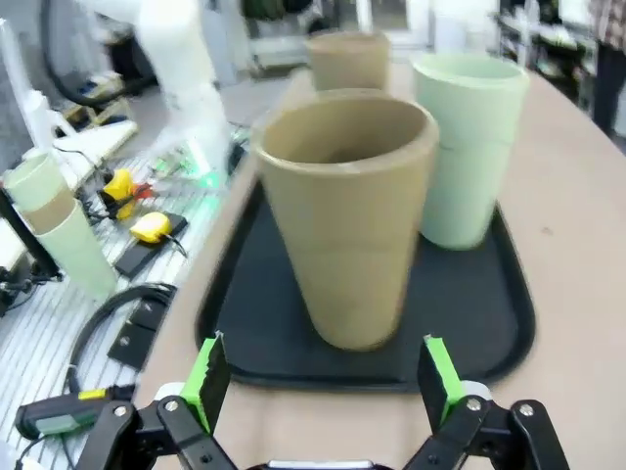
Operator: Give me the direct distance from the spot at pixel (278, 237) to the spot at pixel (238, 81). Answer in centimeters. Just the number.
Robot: 395.4
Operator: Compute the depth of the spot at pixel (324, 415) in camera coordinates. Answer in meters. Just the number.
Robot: 0.217
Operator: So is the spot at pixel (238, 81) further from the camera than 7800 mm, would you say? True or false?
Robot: False.
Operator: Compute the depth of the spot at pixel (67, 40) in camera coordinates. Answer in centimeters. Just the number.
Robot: 229.4
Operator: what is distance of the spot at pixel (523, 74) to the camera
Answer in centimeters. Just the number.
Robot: 20.2
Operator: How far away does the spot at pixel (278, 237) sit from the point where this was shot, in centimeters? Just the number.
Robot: 34.6
